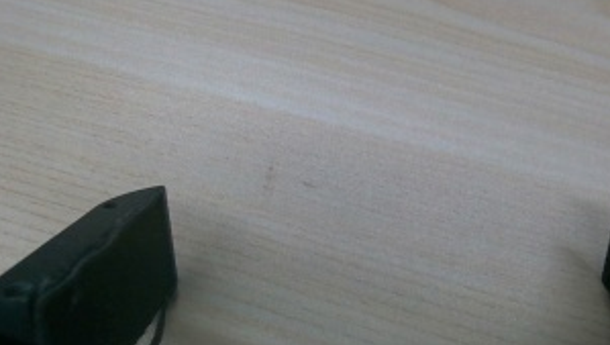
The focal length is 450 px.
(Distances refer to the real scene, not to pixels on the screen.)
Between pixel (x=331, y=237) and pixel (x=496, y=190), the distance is five centimetres.
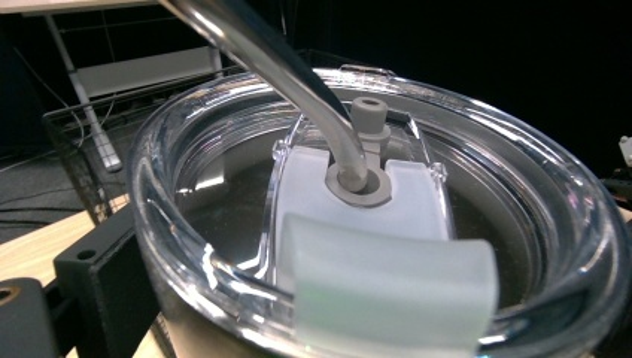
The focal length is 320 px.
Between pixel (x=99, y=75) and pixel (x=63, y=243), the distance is one hundred seventy-one centimetres.
